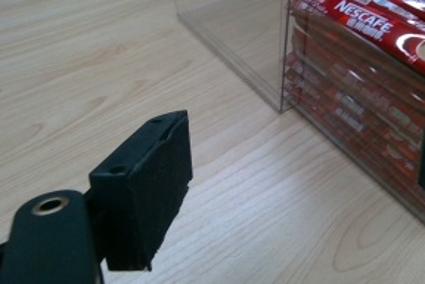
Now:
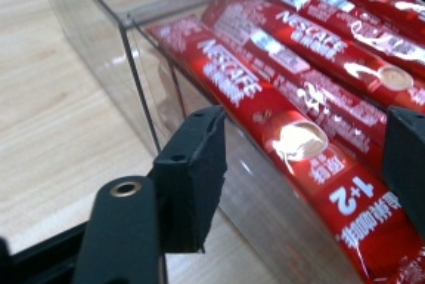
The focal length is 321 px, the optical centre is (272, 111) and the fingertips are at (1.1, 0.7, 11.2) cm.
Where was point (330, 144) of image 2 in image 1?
out of view
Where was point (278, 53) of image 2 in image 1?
[395, 8]
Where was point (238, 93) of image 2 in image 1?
[378, 32]
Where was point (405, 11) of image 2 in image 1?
out of view
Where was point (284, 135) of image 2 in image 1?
[418, 50]
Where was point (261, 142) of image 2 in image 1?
[403, 60]
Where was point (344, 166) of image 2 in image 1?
out of view
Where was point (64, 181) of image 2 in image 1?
[206, 119]
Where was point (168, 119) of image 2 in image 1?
[291, 69]
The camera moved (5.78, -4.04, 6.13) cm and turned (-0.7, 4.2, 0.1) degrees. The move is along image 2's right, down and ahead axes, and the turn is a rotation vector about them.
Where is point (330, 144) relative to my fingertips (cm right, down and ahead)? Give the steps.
Same point in image 1: out of view, so can't triangulate
Estimated depth ≈ 10.0 cm
Right of the camera = (x − centre x) × depth ÷ focal length = (330 − 272) × 10.0 ÷ 321 = 1.8 cm
Down from the camera = (y − centre y) × depth ÷ focal length = (144 − 111) × 10.0 ÷ 321 = 1.0 cm
Offset = (right, down, depth) − fingertips = (1.8, 1.0, 10.0) − (1.1, 0.7, 11.2) = (0.7, 0.3, -1.2) cm
Is that point where the fingertips would close? yes
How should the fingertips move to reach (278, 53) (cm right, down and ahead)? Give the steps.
Same point in image 1: (395, 8)
Lens distortion: small
Corrected for the turn = (395, 8) rotated by (0.7, -4.2, -0.1) degrees = (369, 6)
Parallax in x = 369 − 278 = 91 px
Pixels from centre = 369 − 272 = 97 px
Depth = (focal length × move right − pixels from centre × move ahead) ÷ parallax = (321 × 5.78 − 97 × 6.13) ÷ 91 = (1855.38 − 594.61) ÷ 91 = 1260.77 ÷ 91 = 13.9 cm
Right of the camera = (x − centre x) × depth ÷ focal length = (278 − 272) × 13.9 ÷ 321 = 0.3 cm
Down from the camera = (y − centre y) × depth ÷ focal length = (53 − 111) × 13.9 ÷ 321 = -2.5 cm
Offset = (right, down, depth) − fingertips = (0.3, -2.5, 13.9) − (1.1, 0.7, 11.2) = (-0.8, -3.2, 2.7) cm
Is that point where the fingertips would close? no
